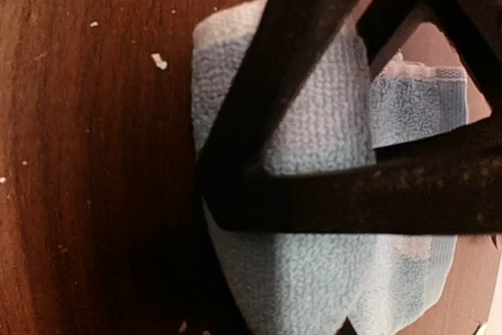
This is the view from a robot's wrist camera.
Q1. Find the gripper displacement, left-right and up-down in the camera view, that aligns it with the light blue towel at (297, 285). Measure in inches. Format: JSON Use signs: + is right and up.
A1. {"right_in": 0.0, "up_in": 1.3}

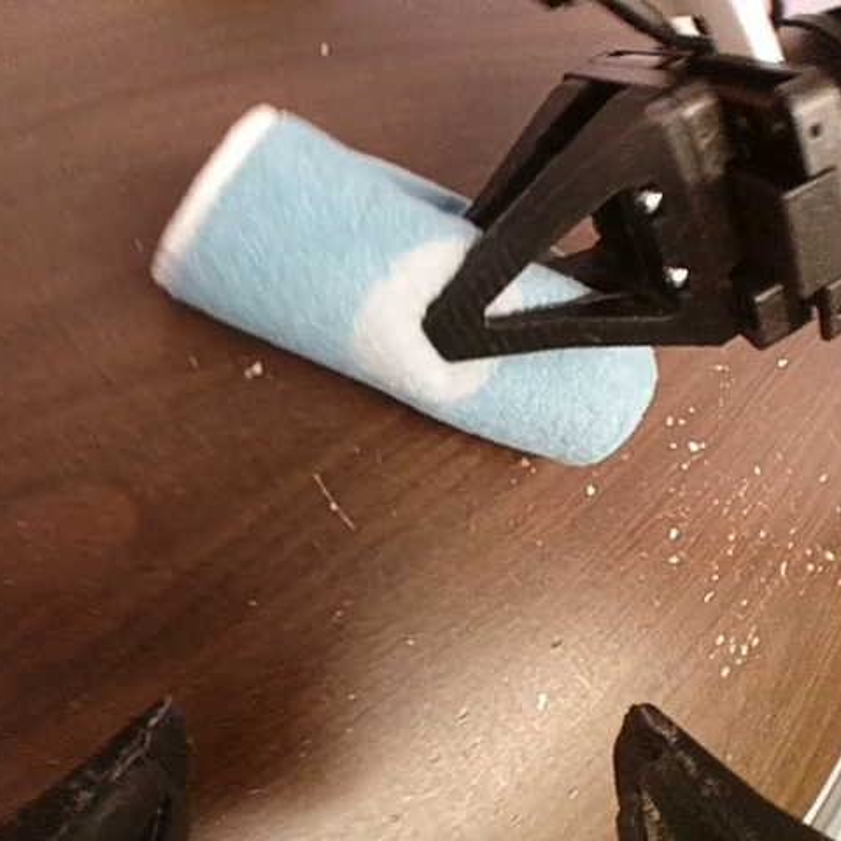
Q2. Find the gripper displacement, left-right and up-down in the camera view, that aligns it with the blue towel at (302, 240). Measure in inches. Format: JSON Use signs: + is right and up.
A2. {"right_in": -0.9, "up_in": 2.9}

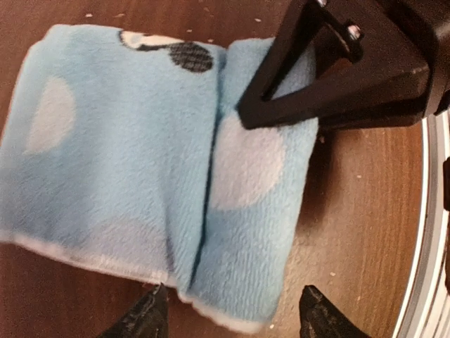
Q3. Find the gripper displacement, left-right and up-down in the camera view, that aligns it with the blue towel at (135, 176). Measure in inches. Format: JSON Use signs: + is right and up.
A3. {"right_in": -1.9, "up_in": 1.7}

